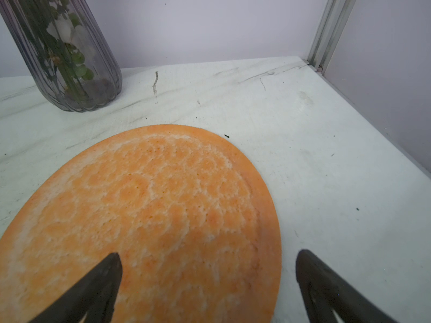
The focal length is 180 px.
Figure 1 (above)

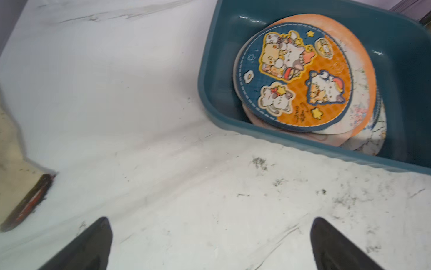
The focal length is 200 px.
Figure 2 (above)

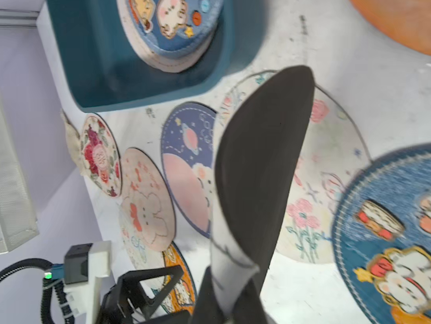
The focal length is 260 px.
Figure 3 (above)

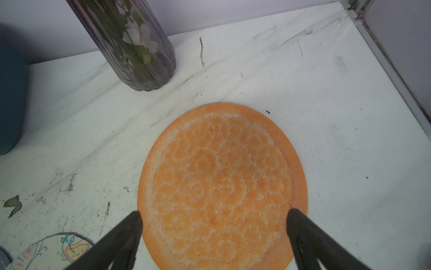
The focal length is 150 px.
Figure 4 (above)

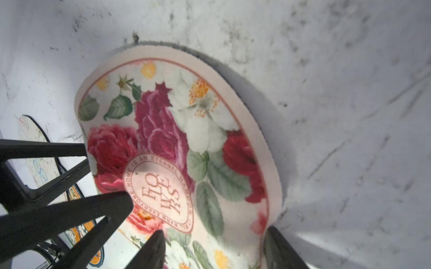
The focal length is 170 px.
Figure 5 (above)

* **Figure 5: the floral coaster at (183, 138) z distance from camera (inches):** 4
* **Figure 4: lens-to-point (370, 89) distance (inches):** 9
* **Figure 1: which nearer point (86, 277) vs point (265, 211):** point (86, 277)
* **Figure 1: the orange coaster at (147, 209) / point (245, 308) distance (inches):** 4
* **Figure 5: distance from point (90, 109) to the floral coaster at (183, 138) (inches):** 3
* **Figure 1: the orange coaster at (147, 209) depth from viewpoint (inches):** 6
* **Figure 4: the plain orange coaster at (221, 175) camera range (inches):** 8
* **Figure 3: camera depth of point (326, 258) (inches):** 10
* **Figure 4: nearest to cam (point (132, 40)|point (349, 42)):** point (132, 40)
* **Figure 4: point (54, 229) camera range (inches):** 8
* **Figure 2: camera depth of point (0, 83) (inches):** 11
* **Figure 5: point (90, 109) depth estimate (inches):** 5
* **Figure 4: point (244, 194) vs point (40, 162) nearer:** point (244, 194)
